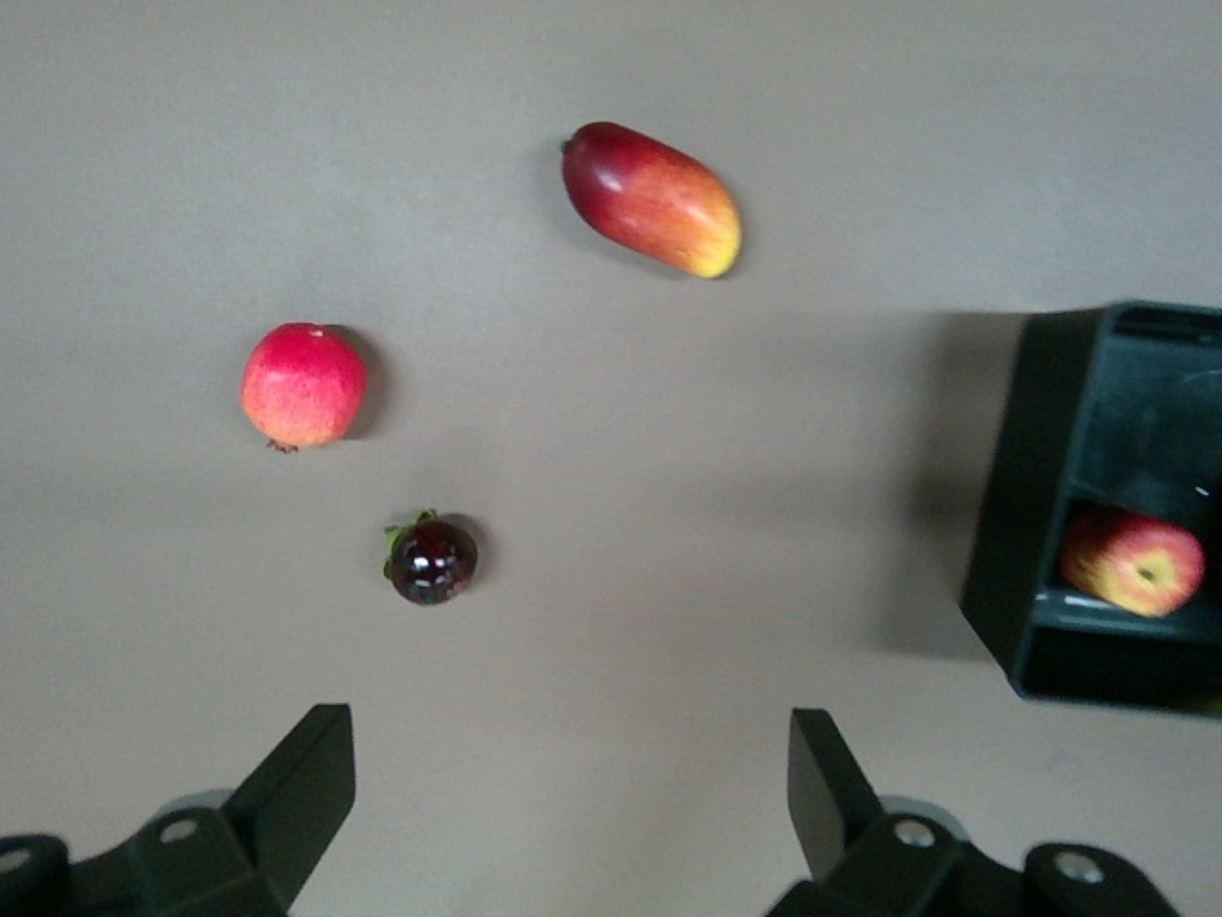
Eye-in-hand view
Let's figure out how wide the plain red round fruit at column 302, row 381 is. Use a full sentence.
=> To fit around the plain red round fruit at column 302, row 381, the fingers should spread 7.5 cm.
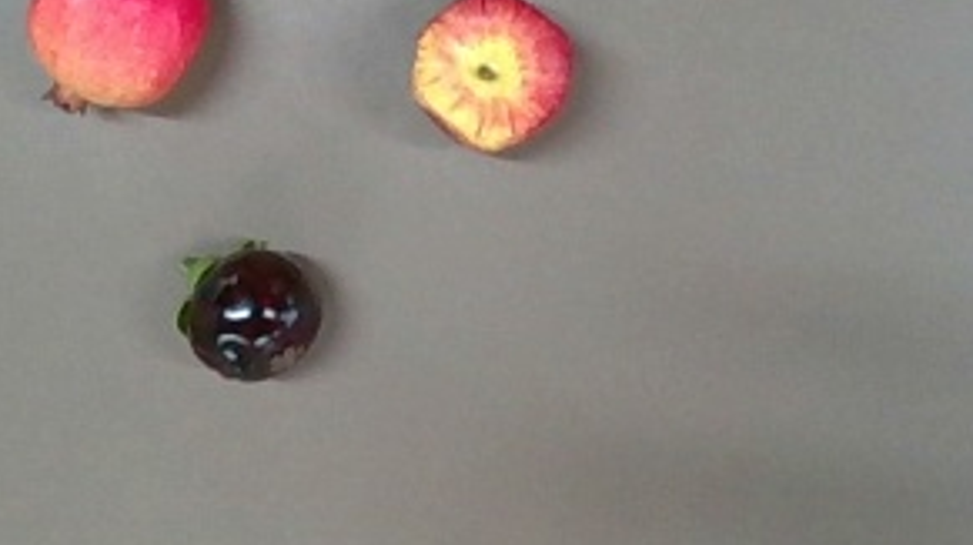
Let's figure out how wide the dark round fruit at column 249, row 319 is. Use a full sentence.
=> To fit around the dark round fruit at column 249, row 319, the fingers should spread 5.9 cm.
